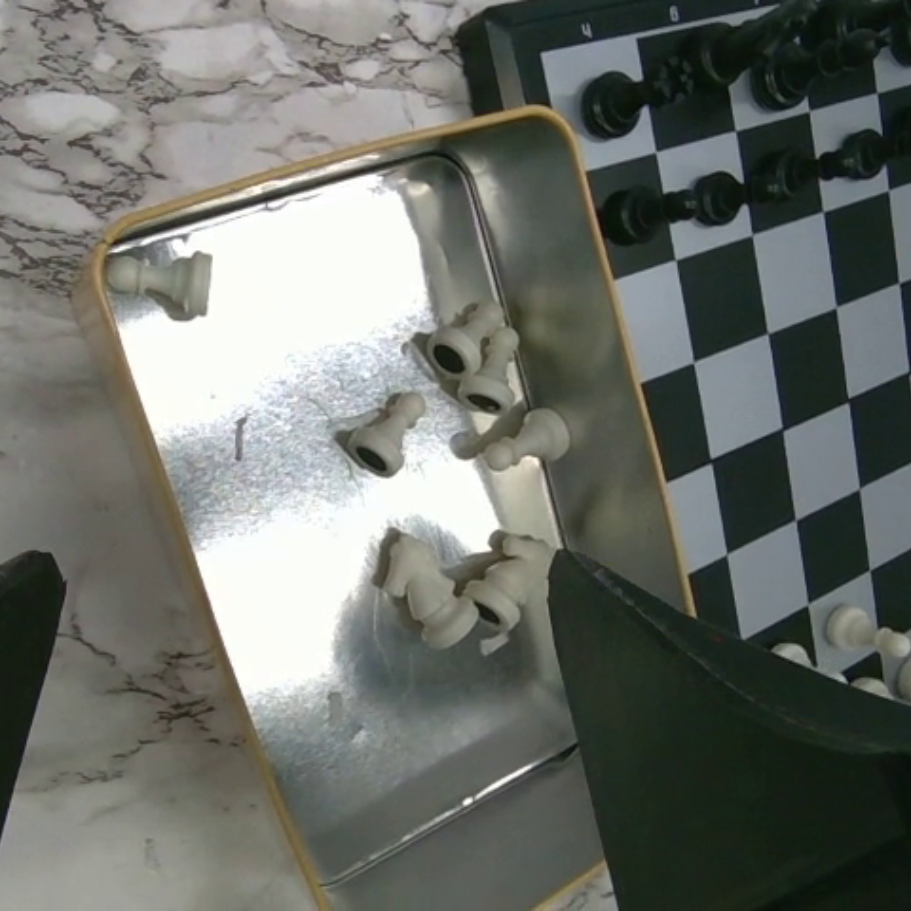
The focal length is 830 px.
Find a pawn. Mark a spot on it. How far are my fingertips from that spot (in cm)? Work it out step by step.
Where the fingertips would meet: pixel (301, 569), depth ≈ 14.9 cm
Pawn: pixel (543, 435), depth ≈ 23.4 cm
Ahead = object depth - fingertip depth = 23.4 - 14.9 = 8.5 cm
Right of the fingertips ≈ 6.5 cm
Down from the fingertips ≈ -2.7 cm
Distance = √(ahead² + right² + down²) = √(8.5² + 6.5² + (-2.7)²) = 11.0 cm
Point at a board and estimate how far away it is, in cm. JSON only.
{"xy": [879, 333], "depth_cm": 27.8}
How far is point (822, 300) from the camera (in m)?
0.27
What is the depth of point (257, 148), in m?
0.21
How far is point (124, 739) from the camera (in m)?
0.21
